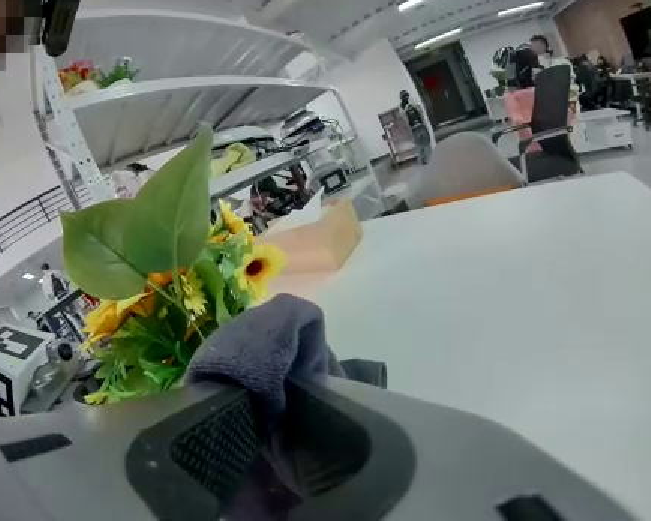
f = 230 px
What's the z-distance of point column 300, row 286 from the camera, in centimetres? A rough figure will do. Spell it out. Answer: thirty-five centimetres
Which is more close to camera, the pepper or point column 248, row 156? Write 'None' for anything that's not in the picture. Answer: None
